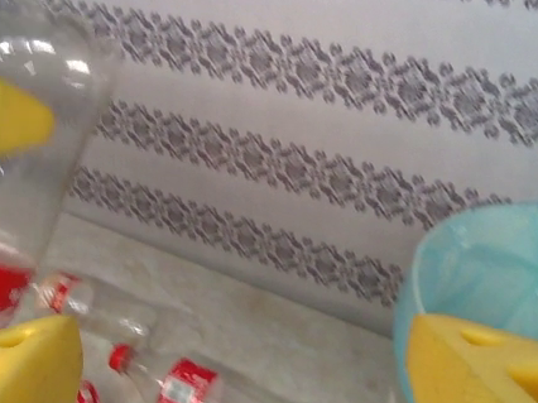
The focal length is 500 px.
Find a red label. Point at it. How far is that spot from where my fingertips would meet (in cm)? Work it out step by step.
Where the fingertips would meet: pixel (244, 339), depth ≈ 9.3 cm
Red label: pixel (188, 380), depth ≈ 51.8 cm
Forward = object depth − fingertip depth = 51.8 − 9.3 = 42.5 cm
Right of the fingertips ≈ -5.6 cm
Down from the fingertips ≈ 20.5 cm
Distance = √(forward² + right² + down²) = √(42.5² + (-5.6)² + 20.5²) = 47.5 cm
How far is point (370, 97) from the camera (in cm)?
56.4
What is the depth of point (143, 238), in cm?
81.9
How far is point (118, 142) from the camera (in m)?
0.76
